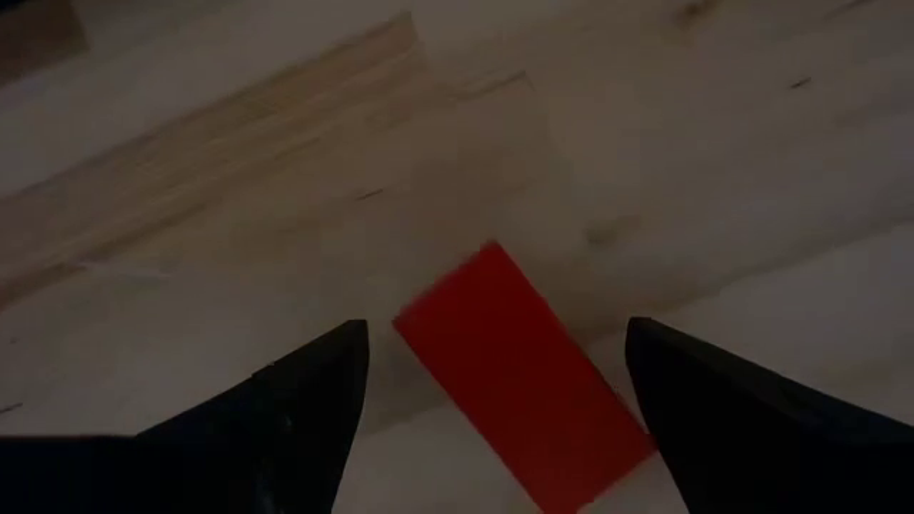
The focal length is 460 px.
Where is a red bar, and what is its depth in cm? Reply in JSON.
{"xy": [521, 374], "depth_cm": 10.0}
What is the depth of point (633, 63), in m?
0.108
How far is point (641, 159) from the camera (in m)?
0.110
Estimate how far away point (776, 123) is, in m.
0.108
